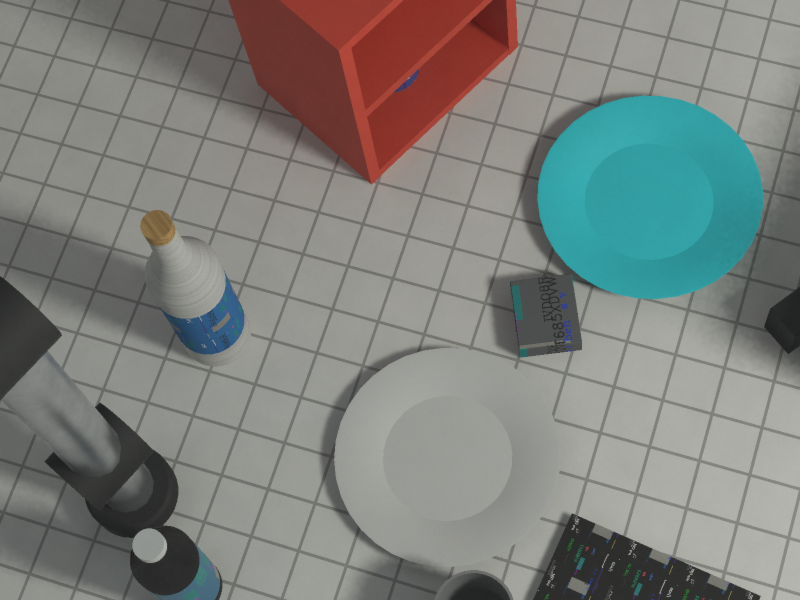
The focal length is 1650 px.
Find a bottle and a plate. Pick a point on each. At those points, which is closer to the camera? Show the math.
Bottle: pixel (194, 293), depth ≈ 163.8 cm
Plate: pixel (650, 197), depth ≈ 184.2 cm
Compare the depths: 163.8 < 184.2
Answer: bottle
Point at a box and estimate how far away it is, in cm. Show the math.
Location: (546, 315)
Opposite edges: (541, 277), (551, 353)
Apparent size = √((551 − 541)² + (353 − 277)²) = 77 px
Physical size ≈ 8.5 cm
Distance = focal length × physical size / apparent size = 1650 × 8.5 / 77 = 182.1 cm
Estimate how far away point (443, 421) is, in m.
1.769
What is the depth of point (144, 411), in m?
1.807
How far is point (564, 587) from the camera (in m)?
1.688
